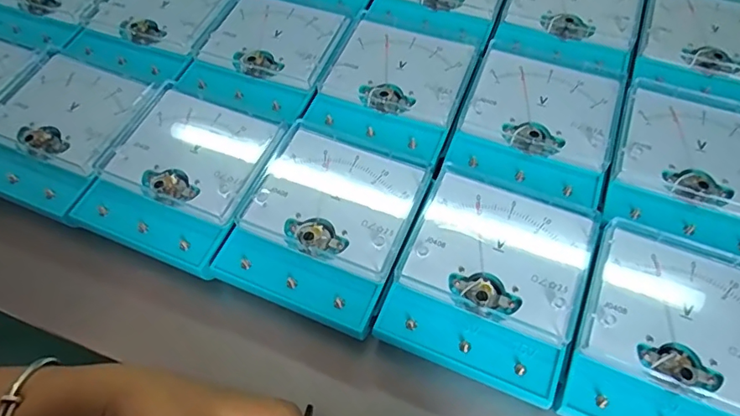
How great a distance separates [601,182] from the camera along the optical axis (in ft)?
1.042

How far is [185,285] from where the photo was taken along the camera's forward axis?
322 millimetres

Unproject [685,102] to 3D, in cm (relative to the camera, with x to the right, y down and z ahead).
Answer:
(21.1, -7.0, 33.9)

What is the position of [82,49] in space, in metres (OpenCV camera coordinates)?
(-0.220, -0.122, 0.388)

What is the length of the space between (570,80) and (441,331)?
20.2 centimetres

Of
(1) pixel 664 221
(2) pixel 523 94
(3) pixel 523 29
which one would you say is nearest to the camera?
(1) pixel 664 221

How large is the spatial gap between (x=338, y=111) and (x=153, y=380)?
20.4 cm

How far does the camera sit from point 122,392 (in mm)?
242

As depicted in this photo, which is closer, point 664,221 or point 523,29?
point 664,221

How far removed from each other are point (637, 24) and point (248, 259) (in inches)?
12.81

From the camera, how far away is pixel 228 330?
0.316m

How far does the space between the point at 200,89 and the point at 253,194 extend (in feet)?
0.345

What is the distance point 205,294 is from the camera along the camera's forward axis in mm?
320

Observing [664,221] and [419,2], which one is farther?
[419,2]

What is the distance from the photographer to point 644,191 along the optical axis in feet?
1.019

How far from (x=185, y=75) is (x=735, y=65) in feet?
1.284

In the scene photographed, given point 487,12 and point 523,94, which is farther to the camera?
point 487,12

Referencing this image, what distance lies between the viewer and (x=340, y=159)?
0.329 metres

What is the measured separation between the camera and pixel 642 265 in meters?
0.283

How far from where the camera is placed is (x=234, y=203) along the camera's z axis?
1.022ft

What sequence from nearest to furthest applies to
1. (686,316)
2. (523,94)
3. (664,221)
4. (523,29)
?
(686,316), (664,221), (523,94), (523,29)

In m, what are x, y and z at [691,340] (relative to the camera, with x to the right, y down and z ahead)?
(0.167, 0.069, 0.263)

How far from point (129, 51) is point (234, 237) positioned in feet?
0.633
